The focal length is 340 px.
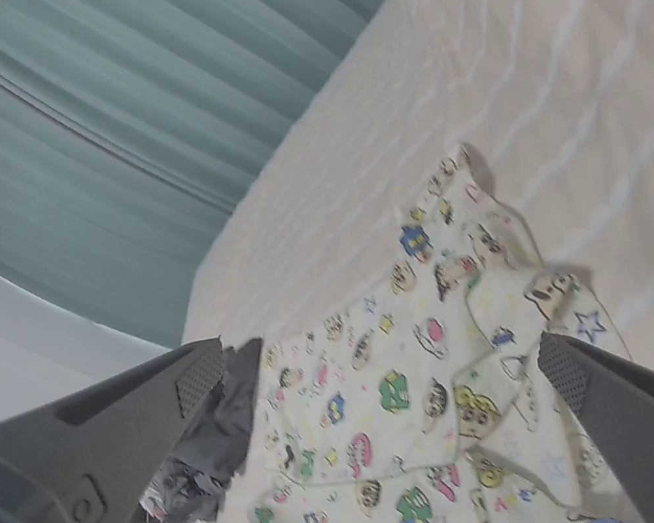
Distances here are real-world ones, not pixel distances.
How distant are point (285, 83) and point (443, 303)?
1.439 m

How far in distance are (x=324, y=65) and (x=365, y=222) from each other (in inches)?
47.09

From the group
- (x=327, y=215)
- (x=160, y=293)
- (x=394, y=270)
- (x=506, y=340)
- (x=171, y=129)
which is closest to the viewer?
(x=506, y=340)

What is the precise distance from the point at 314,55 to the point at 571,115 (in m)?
1.398

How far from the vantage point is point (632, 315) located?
0.618 feet

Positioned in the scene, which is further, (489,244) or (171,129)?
(171,129)

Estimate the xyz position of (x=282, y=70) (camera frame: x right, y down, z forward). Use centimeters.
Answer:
(-22.6, -86.8, 139.9)

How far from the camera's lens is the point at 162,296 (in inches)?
94.66

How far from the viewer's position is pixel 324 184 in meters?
0.775

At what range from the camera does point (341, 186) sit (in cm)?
68.7

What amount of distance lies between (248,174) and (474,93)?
1533mm

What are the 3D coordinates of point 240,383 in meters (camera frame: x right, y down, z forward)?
(-0.176, 0.251, 0.693)

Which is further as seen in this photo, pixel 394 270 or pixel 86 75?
pixel 86 75

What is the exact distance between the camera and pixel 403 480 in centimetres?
32.4

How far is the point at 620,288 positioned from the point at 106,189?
2.173 meters

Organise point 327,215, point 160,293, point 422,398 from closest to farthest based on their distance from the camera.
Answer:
point 422,398 → point 327,215 → point 160,293

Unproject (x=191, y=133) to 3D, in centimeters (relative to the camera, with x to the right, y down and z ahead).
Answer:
(-69.6, -60.8, 157.4)

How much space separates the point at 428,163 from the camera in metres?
0.459

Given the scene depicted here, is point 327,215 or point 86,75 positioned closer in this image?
point 327,215

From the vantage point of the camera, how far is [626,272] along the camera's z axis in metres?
0.195

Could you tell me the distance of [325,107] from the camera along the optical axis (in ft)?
3.327

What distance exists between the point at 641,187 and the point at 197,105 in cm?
169.9

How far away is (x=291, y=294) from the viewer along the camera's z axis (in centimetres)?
70.8
